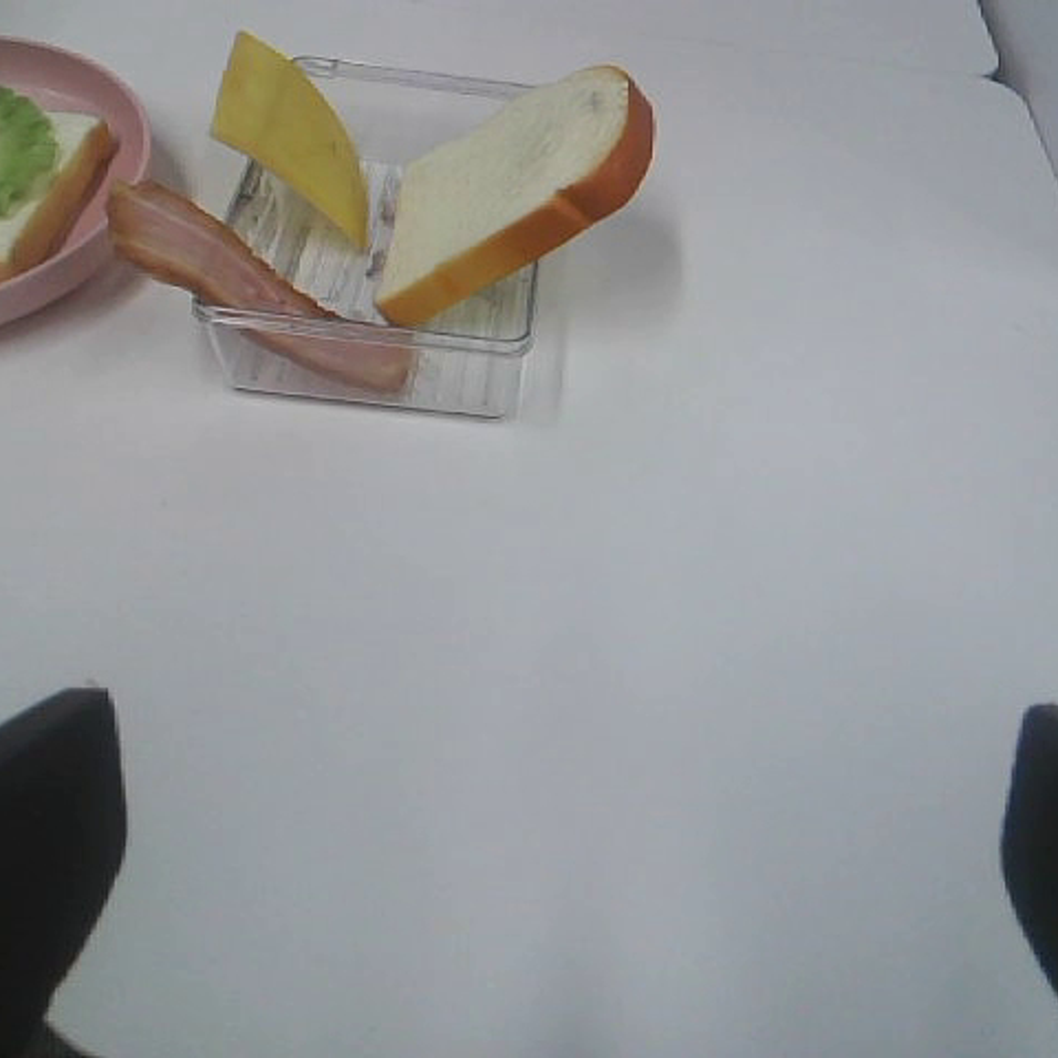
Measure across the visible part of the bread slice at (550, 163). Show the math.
Real span ≈ 13.1 cm
Endpoints: (384, 266), (648, 103)
Span in pixels = √((648 - 384)² + (266 - 103)²) = 310 px
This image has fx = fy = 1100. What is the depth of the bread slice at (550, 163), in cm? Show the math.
Depth = focal length · real span / span in pixels = 1100 · 13.1 / 310 = 46.5 cm
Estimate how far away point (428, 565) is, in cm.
41.1
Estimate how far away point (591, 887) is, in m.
0.340
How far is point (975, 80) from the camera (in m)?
0.657
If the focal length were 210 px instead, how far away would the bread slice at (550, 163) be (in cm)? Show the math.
Depth = focal length · real span / span in pixels = 210 · 13.1 / 310 = 8.9 cm
